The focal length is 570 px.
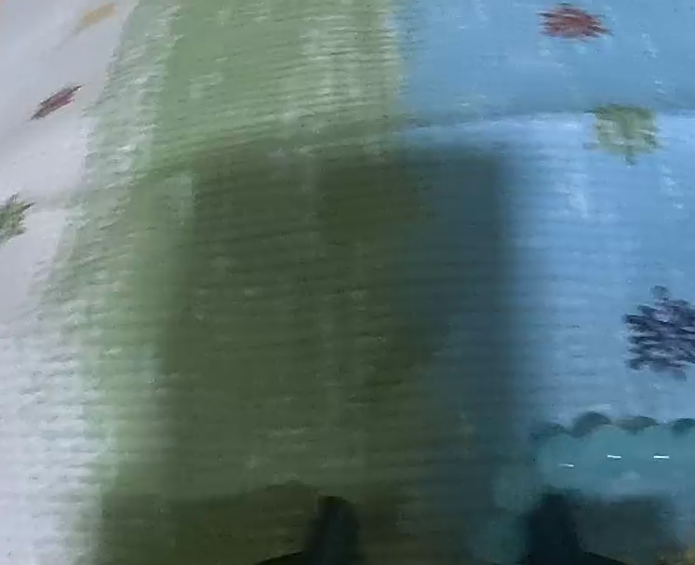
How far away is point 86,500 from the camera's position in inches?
4.81

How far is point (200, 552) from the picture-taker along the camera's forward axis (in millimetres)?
113

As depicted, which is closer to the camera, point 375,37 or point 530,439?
point 530,439

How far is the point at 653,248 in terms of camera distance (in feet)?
0.413

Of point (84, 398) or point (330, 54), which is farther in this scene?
point (330, 54)

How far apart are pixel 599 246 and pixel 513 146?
36 mm

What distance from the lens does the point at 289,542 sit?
0.111m

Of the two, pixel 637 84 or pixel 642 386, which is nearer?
pixel 642 386

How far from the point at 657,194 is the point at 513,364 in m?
0.062

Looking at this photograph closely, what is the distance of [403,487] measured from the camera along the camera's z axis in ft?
0.371

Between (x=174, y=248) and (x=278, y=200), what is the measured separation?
30 millimetres

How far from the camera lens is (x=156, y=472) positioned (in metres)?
0.122

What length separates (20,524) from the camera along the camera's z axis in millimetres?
123

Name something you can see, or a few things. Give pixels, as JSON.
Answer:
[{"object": "pale blue bracelet", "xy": [646, 441]}]

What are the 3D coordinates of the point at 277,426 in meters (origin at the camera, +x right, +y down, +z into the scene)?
(-0.016, 0.031, 0.123)

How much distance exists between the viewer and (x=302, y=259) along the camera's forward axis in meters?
0.141

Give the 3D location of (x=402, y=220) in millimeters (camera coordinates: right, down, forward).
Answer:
(13, -16, 142)

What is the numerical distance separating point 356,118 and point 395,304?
60 millimetres
